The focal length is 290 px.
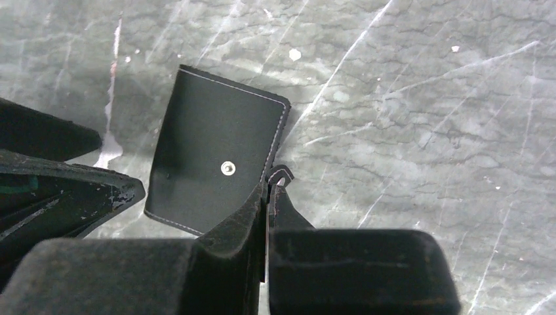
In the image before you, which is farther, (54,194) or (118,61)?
(118,61)

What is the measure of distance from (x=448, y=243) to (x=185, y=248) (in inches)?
8.48

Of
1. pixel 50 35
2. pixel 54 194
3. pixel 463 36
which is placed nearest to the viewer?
pixel 54 194

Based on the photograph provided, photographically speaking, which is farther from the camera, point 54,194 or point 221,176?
point 221,176

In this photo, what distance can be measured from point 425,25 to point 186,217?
198 mm

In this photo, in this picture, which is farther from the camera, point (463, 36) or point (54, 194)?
point (463, 36)

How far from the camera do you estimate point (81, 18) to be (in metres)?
0.186

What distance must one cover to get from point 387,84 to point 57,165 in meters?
0.180

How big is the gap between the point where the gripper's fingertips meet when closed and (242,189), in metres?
0.046

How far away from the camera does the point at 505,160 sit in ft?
0.603

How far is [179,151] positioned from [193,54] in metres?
0.064

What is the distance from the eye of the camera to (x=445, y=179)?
18.9cm

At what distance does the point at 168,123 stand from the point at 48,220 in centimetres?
8.6

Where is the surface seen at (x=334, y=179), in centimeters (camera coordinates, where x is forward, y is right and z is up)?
(19.6, 3.5, -1.6)

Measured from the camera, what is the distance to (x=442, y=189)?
0.627ft

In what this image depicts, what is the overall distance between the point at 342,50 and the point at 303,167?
79 mm

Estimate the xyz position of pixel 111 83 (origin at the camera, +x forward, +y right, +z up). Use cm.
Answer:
(19.4, -11.8, 5.0)

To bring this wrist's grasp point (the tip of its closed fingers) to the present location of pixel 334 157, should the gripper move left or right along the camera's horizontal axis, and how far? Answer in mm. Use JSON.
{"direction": "right", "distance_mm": 40}

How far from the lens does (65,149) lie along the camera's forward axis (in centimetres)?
18.5

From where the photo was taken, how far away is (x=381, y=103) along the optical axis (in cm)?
18.3

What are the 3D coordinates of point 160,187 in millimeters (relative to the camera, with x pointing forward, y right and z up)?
(195, -85, -21)

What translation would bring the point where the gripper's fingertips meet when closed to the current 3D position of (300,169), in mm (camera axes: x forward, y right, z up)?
(47, 18, 9)

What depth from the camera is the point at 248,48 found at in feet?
0.598

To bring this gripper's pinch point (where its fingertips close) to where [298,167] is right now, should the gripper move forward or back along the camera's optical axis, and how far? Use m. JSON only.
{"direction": "forward", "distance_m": 0.047}

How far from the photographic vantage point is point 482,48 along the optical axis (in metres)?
0.171

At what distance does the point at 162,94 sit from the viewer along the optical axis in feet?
0.633

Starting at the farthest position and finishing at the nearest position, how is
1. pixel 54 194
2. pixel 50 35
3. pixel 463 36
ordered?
pixel 50 35 > pixel 463 36 > pixel 54 194
